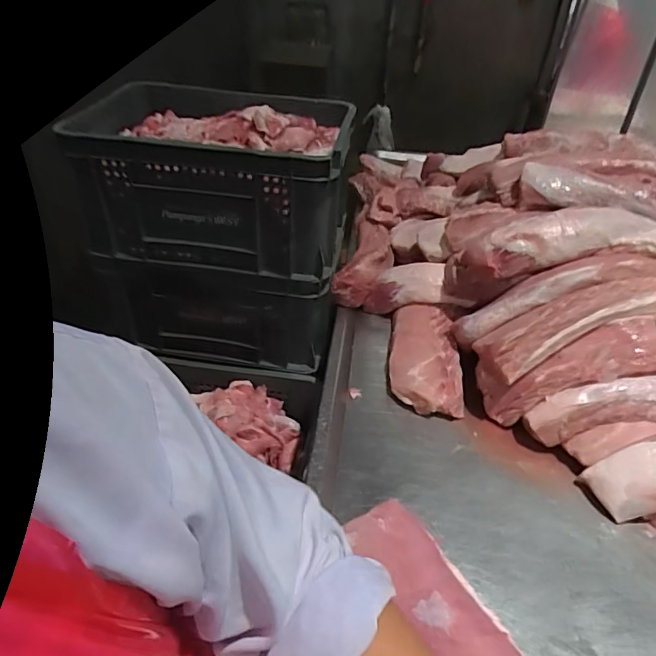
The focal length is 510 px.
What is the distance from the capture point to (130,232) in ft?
3.15

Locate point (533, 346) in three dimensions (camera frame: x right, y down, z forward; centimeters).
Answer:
(35.7, 3.1, 87.7)

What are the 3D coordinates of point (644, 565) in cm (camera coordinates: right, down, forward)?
(47.1, 35.4, 75.2)

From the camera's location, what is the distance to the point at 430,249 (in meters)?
1.15

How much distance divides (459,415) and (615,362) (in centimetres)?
28.0

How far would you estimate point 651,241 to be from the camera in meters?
0.97

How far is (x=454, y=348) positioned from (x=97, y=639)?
875 mm

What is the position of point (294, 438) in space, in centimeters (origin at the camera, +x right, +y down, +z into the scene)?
(-7.1, 23.4, 106.5)

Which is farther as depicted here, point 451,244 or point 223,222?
point 451,244

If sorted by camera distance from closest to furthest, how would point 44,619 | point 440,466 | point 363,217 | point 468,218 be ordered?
point 44,619, point 440,466, point 468,218, point 363,217

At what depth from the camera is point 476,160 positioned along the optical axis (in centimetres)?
137.7

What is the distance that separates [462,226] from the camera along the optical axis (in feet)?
3.69

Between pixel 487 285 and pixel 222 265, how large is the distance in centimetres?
53.3

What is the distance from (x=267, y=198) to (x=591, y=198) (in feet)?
2.14

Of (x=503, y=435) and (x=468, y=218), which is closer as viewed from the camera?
(x=503, y=435)

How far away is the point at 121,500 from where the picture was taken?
261 millimetres

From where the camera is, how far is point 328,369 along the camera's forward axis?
1.02m

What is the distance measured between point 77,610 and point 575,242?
99.2cm

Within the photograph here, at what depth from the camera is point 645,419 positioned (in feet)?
2.76

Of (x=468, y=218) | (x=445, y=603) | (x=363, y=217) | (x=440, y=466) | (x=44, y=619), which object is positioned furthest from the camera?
(x=363, y=217)

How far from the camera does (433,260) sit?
1.15 m

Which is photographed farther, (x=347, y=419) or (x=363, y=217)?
(x=363, y=217)

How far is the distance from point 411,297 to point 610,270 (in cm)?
38.8
